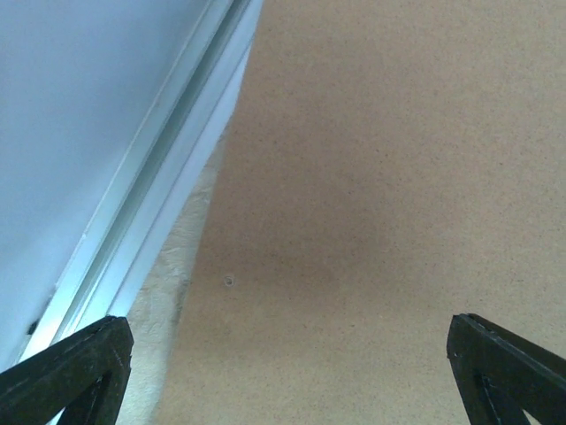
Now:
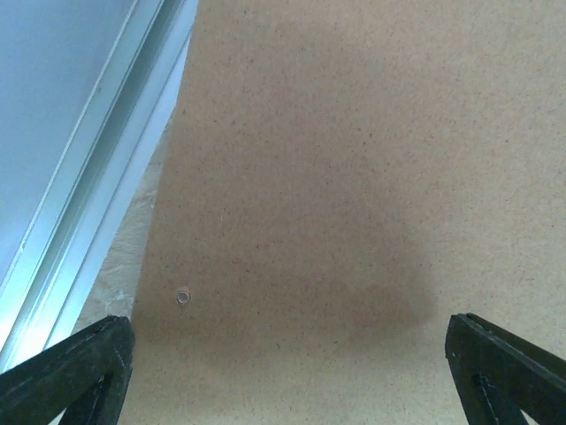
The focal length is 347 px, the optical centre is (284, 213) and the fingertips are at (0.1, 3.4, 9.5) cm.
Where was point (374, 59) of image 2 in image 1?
[391, 94]
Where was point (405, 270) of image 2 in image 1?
[413, 268]
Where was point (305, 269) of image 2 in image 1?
[329, 263]
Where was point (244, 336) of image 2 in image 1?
[277, 317]
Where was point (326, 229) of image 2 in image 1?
[348, 231]
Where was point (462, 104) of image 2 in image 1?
[463, 132]
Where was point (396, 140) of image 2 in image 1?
[407, 160]
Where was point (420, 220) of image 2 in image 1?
[426, 227]
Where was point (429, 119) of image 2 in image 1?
[435, 143]
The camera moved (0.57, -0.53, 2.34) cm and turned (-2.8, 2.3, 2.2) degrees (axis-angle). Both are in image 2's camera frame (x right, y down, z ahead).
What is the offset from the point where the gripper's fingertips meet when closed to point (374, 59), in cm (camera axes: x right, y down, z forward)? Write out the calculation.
Same point in image 1: (391, 94)
Lens distortion: small
Without the rotation = (391, 94) rotated by (2.8, -2.3, -2.2) degrees = (373, 72)
Parallax in y = 72 − 59 = 13 px
Pixels from centre = 72 − 213 = -141 px
Depth = (focal length × move down − pixels from centre × move ahead) ÷ parallax = (347 × (-0.53) − (-141) × 2.34) ÷ 13 = (-183.91 − (-329.94)) ÷ 13 = 146.03 ÷ 13 = 11.2 cm
Right of the camera = (x − centre x) × depth ÷ focal length = (374 − 284) × 11.2 ÷ 347 = 2.9 cm
Down from the camera = (y − centre y) × depth ÷ focal length = (59 − 213) × 11.2 ÷ 347 = -5.0 cm
From the fingertips = (right, down, depth) − fingertips = (2.9, -5.0, 11.2) − (0.1, 3.4, 9.5) = (2.8, -8.4, 1.7) cm
Would closing now pinch that exact spot? no
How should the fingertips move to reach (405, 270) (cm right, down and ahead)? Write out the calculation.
Same point in image 1: (413, 268)
Lens distortion: small
Without the rotation = (413, 268) rotated by (2.8, -2.3, -2.2) degrees = (398, 245)
Parallax in y = 245 − 270 = -25 px
Pixels from centre = 245 − 213 = 32 px
Depth = (focal length × move down − pixels from centre × move ahead) ÷ parallax = (347 × (-0.53) − 32 × 2.34) ÷ (-25) = (-183.91 − 74.88) ÷ (-25) = -258.79 ÷ (-25) = 10.4 cm
Right of the camera = (x − centre x) × depth ÷ focal length = (405 − 284) × 10.4 ÷ 347 = 3.6 cm
Down from the camera = (y − centre y) × depth ÷ focal length = (270 − 213) × 10.4 ÷ 347 = 1.7 cm
From the fingertips = (right, down, depth) − fingertips = (3.6, 1.7, 10.4) − (0.1, 3.4, 9.5) = (3.5, -1.7, 0.9) cm
Would closing now pinch that exact spot? no
